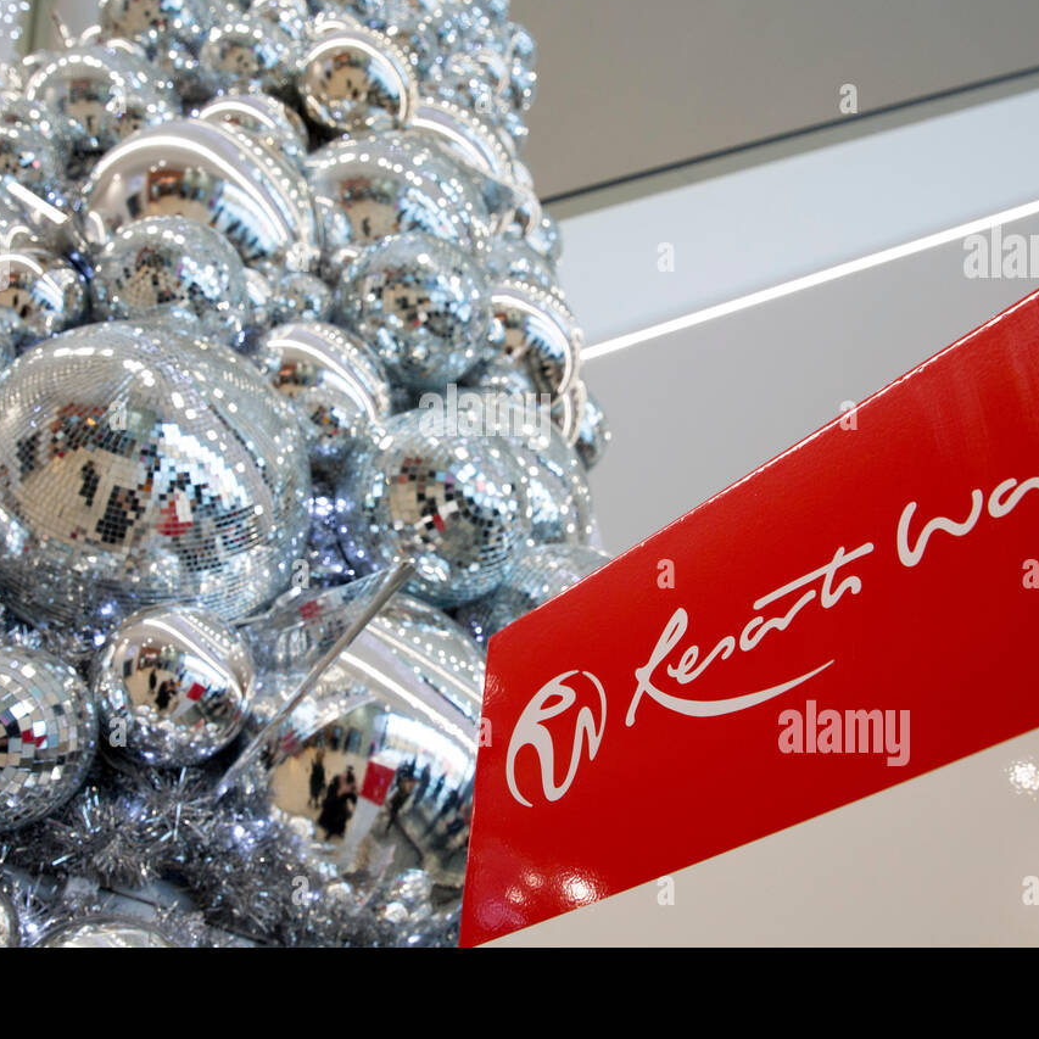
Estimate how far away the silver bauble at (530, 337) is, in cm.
120.5
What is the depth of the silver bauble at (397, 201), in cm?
107.7
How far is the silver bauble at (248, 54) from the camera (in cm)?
124.8
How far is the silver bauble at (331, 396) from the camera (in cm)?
85.8
